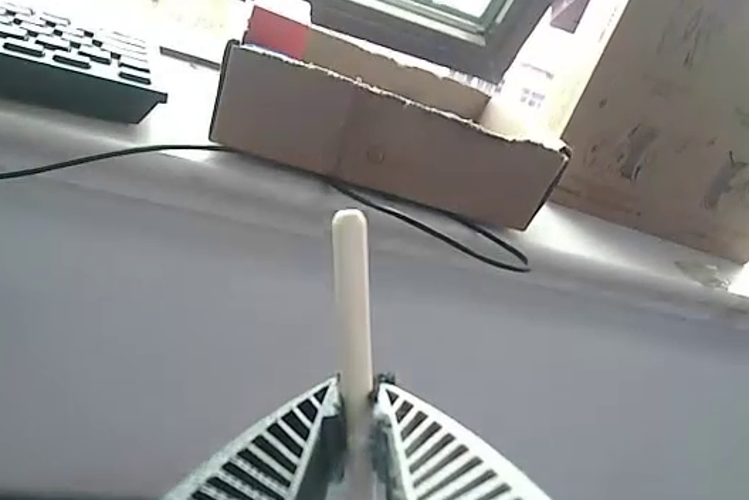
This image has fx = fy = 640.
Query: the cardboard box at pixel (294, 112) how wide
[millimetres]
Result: 50
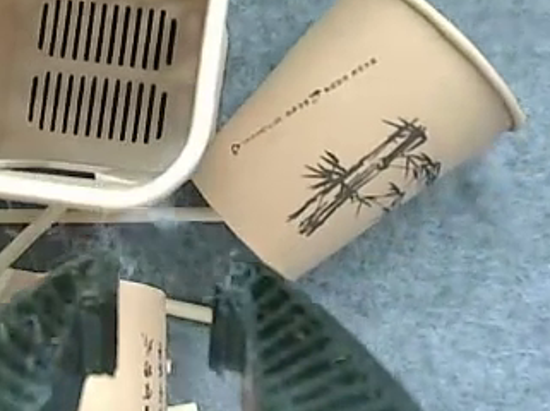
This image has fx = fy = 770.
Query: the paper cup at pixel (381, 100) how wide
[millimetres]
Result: 58
